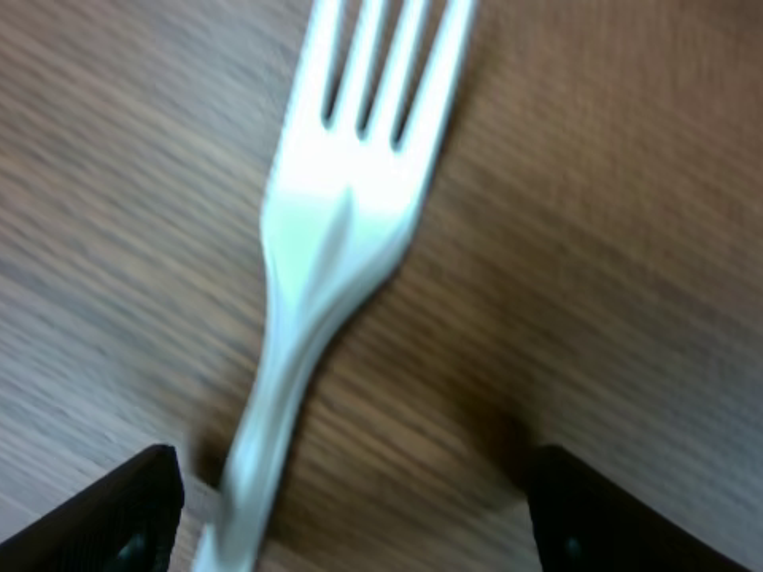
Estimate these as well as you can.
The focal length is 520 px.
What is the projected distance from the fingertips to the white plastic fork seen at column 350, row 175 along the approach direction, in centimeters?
For the fingertips to be even with the white plastic fork seen at column 350, row 175, the arm must advance 2.1 cm.
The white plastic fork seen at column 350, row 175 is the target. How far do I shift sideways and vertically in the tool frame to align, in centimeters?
In the gripper's own frame, pointing the fingers straight at the white plastic fork seen at column 350, row 175 calls for a shift of 0.1 cm left and 5.0 cm up.
